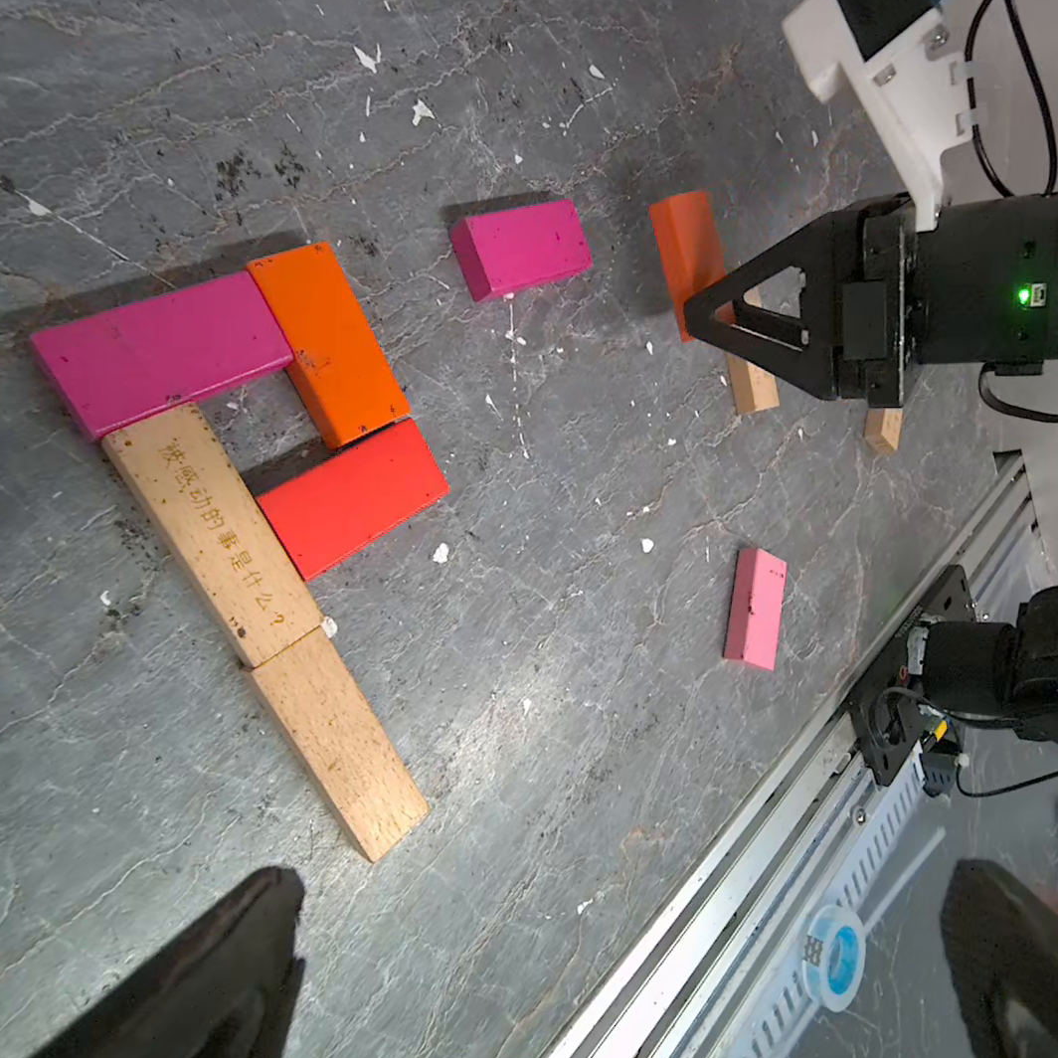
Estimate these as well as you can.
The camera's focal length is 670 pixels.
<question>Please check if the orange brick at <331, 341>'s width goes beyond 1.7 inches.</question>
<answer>nope</answer>
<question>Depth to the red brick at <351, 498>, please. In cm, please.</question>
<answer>Depth: 22.3 centimeters.</answer>
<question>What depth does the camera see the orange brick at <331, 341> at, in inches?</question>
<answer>Maybe 8.8 inches.</answer>
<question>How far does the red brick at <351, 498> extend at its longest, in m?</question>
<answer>About 0.057 meters.</answer>
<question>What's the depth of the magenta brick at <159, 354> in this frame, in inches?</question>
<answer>7.5 inches from the camera.</answer>
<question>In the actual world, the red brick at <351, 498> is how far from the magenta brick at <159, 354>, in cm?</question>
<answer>The distance is about 6.4 centimeters.</answer>
